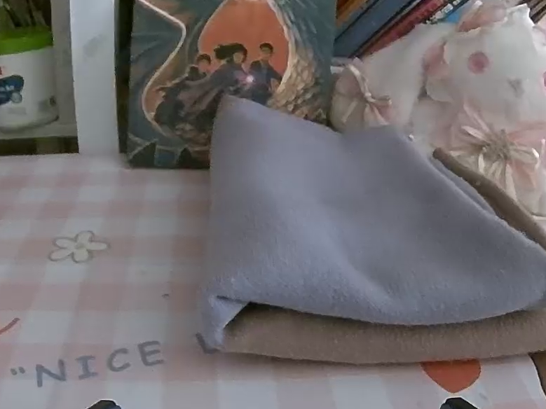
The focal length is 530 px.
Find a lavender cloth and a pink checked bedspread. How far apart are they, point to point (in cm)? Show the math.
Lavender cloth: at (352, 227), depth: about 25.8 cm
Pink checked bedspread: at (6, 293), depth: about 27.5 cm
Difference across the image: about 19.8 cm
Depth difference = 27.5 - 25.8 = 1.7 cm
Straight-line distance = sqrt(difference across the image^2 + depth difference^2) = sqrt(19.8^2 + 1.7^2) = 19.9 cm
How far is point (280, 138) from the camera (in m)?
0.336
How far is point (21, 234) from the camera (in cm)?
32.9
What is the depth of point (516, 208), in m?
0.318
